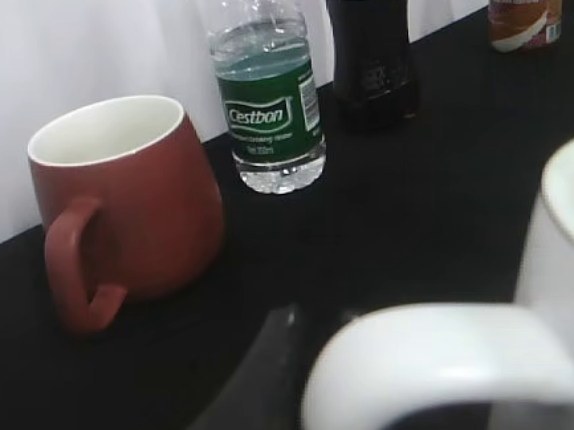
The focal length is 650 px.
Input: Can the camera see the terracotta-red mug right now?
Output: Yes.
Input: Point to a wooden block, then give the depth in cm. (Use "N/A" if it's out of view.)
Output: N/A
